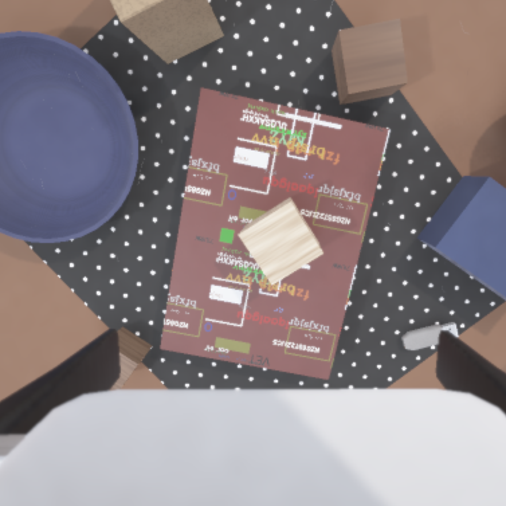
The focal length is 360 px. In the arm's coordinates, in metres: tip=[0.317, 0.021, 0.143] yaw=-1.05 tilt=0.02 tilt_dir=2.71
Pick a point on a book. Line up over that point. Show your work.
Book: at (243, 187)
Spot straight below the gripper: (283, 267)
Gap right in the picture ~ -0.029 m
Gap up in the picture ~ 0.046 m
Picture right, in the arm's axes = (cos(yaw), sin(yaw)) = (cos(-1.05), sin(-1.05)) = (0.498, -0.867)
Picture up, in the arm's axes = (-sin(yaw), cos(yaw)) = (0.867, 0.498)
Move = gap right * picture right + gap up * picture up = -0.029 * (0.498, -0.867) + 0.046 * (0.867, 0.498) = (0.025, 0.048) m
Goal = tip + move = (0.317, 0.021) + (0.025, 0.048) = (0.342, 0.069) m
Distance to move = sqrt(0.025**2 + 0.048**2) = 0.054 m
Already lined up (within 0.02 m)? 0.054 >= 0.02, so no
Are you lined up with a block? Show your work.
Block: at (281, 240)
Spot straight below the gripper: (283, 267)
Gap right in the picture ~ -0.002 m
Gap up in the picture ~ 0.017 m
Picture right, in the arm's axes = (cos(yaw), sin(yaw)) = (cos(-1.05), sin(-1.05)) = (0.498, -0.867)
Picture up, in the arm's axes = (-sin(yaw), cos(yaw)) = (0.867, 0.498)
Move = gap right * picture right + gap up * picture up = -0.002 * (0.498, -0.867) + 0.017 * (0.867, 0.498) = (0.014, 0.010) m
Goal = tip + move = (0.317, 0.021) + (0.014, 0.010) = (0.331, 0.031) m
Distance to move = sqrt(0.014**2 + 0.010**2) = 0.017 m
Lined up (within 0.02 m)? 0.017 < 0.02, so yes
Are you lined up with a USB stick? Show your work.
USB stick: at (426, 336)
Spot straight below the gripper: (283, 267)
Gap right in the picture ~ 0.116 m
Gap up in the picture ~ -0.073 m
Picture right, in the arm's axes = (cos(yaw), sin(yaw)) = (cos(-1.05), sin(-1.05)) = (0.498, -0.867)
Picture up, in the arm's axes = (-sin(yaw), cos(yaw)) = (0.867, 0.498)
Move = gap right * picture right + gap up * picture up = 0.116 * (0.498, -0.867) + (-0.073) * (0.867, 0.498) = (-0.006, -0.137) m
Goal = tip + move = (0.317, 0.021) + (-0.006, -0.137) = (0.311, -0.116) m
Distance to move = sqrt((-0.006)**2 + (-0.137)**2) = 0.137 m
Lined up (within 0.02 m)? 0.137 >= 0.02, so no
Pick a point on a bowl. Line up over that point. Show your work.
Bowl: at (34, 137)
Spot straight below the gripper: (283, 267)
Gap right in the picture ~ -0.186 m
Gap up in the picture ~ 0.079 m
Picture right, in the arm's axes = (cos(yaw), sin(yaw)) = (cos(-1.05), sin(-1.05)) = (0.498, -0.867)
Picture up, in the arm's axes = (-sin(yaw), cos(yaw)) = (0.867, 0.498)
Move = gap right * picture right + gap up * picture up = -0.186 * (0.498, -0.867) + 0.079 * (0.867, 0.498) = (-0.024, 0.201) m
Goal = tip + move = (0.317, 0.021) + (-0.024, 0.201) = (0.293, 0.222) m
Distance to move = sqrt((-0.024)**2 + 0.201**2) = 0.202 m
Already lined up (within 0.02 m)? 0.202 >= 0.02, so no
